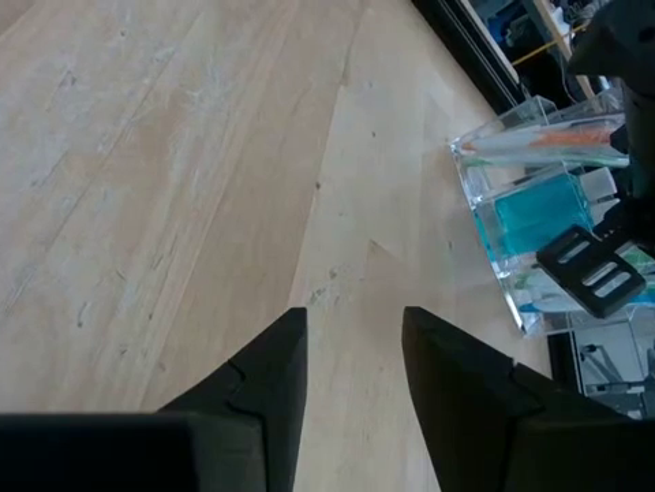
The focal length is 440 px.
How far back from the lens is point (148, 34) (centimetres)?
18.7 centimetres
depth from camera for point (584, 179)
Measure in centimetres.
36.5 centimetres
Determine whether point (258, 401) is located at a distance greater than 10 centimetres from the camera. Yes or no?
no
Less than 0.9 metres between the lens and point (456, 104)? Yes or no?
yes
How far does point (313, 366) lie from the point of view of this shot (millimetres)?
197 millimetres
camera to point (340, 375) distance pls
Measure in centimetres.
20.7 centimetres
